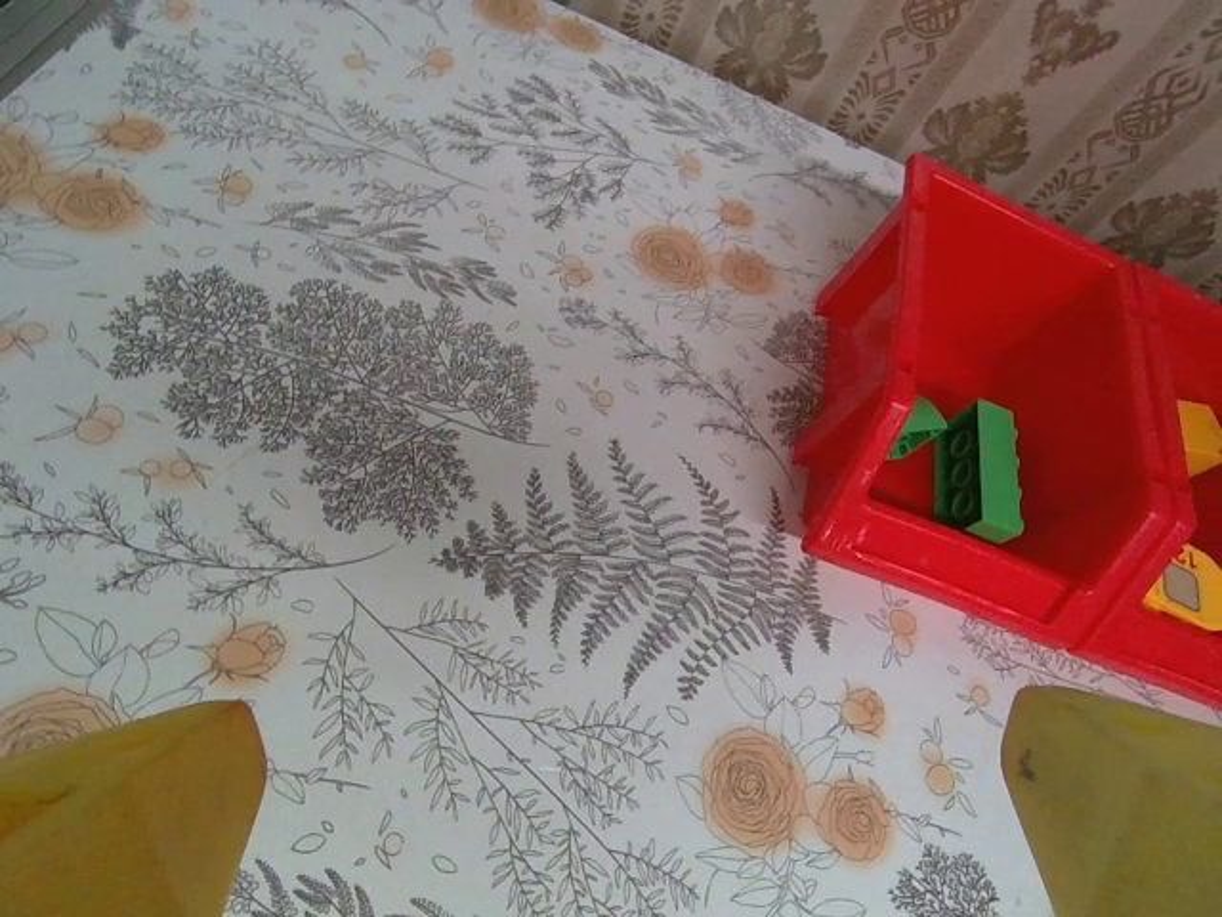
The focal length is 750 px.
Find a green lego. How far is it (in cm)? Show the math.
Position in the image: (978, 491)
Endpoints: (936, 471), (1016, 471)
Size in the image = 1016 − 936 = 80 px
Real size ≈ 3.5 cm
Depth = focal length × real size ÷ size in the image = 750 × 3.5 ÷ 80 = 32.8 cm
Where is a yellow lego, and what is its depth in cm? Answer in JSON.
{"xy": [1186, 593], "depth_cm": 32.1}
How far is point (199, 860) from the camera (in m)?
0.083
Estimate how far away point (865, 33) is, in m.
0.417
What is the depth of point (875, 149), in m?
0.475
